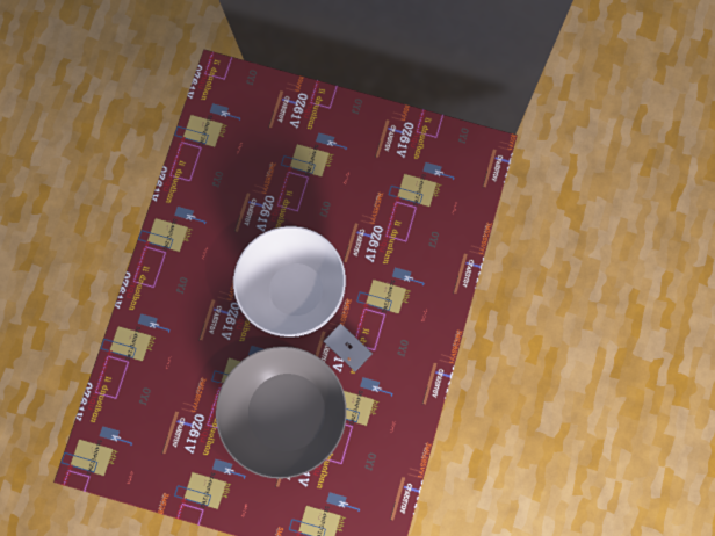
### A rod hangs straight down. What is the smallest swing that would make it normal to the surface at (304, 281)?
About 0 degrees.

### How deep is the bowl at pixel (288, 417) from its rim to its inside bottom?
About 54mm.

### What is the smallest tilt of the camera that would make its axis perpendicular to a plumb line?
About 78 degrees.

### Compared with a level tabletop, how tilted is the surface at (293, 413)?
About 0 degrees.

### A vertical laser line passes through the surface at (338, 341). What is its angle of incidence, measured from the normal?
About 0 degrees.

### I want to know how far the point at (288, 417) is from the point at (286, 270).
About 228mm.

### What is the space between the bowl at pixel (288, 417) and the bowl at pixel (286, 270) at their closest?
About 16mm.

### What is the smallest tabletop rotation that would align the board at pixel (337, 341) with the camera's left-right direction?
About 44 degrees.

